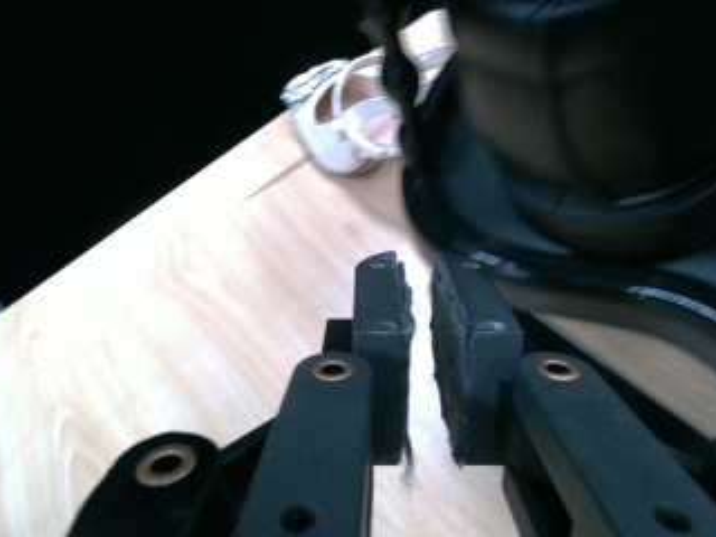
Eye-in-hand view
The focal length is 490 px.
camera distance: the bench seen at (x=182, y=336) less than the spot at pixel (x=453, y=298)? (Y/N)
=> N
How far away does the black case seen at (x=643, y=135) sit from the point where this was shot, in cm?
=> 10.5 cm
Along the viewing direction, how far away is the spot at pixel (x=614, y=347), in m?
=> 0.240 m
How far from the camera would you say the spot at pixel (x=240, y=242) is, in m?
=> 0.365 m
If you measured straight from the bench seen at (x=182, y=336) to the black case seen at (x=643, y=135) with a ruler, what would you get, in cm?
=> 29.7 cm
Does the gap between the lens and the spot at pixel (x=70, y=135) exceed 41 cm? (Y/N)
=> Y
